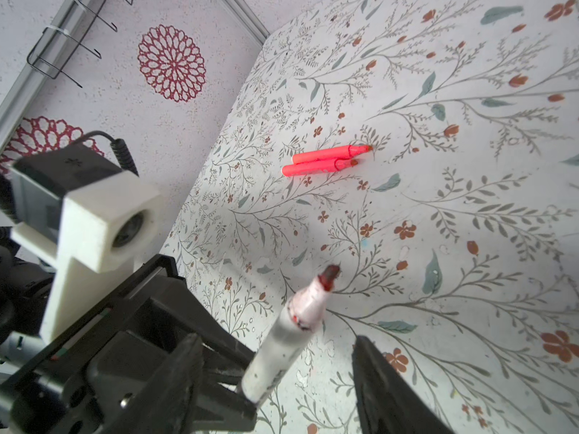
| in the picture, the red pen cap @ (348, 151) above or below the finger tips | Above. |
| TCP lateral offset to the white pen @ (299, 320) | Right: 0.010m. |
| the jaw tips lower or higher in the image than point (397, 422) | Higher. |
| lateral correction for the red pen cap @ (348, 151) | Right: 0.085m. |
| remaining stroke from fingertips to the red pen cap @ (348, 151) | 0.215m. |
